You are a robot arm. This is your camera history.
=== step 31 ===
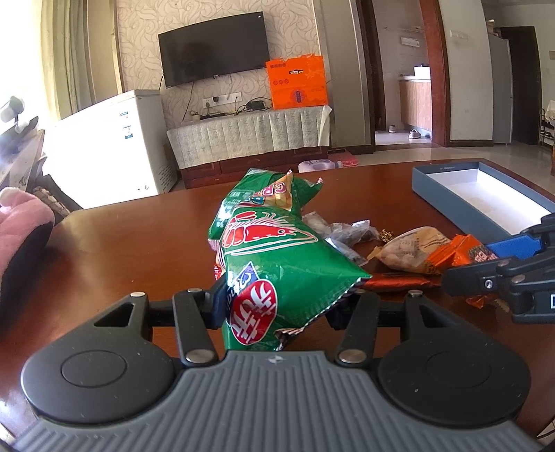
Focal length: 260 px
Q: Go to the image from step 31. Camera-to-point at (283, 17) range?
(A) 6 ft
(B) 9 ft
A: A
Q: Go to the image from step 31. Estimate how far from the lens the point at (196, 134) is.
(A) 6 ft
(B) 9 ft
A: A
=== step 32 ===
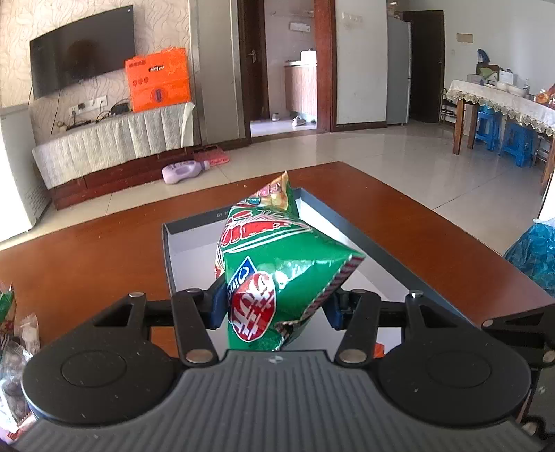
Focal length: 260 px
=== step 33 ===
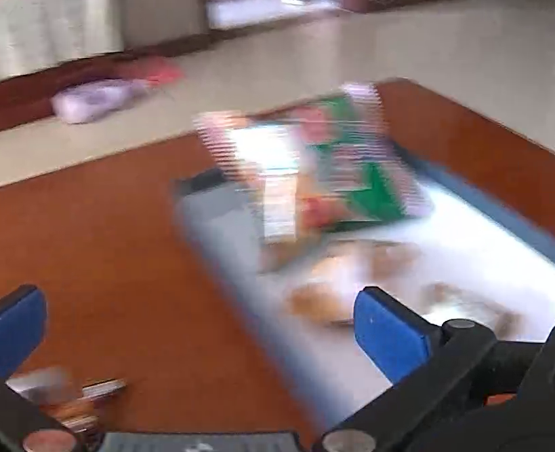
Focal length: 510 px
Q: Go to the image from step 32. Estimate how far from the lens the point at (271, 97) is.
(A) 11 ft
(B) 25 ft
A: A
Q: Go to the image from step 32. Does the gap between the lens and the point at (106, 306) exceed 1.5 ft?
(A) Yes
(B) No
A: B
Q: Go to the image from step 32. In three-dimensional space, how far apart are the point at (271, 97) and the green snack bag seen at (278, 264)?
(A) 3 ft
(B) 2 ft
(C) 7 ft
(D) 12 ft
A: D
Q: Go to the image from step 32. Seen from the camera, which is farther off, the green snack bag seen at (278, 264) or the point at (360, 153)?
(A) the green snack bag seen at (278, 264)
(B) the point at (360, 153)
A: B
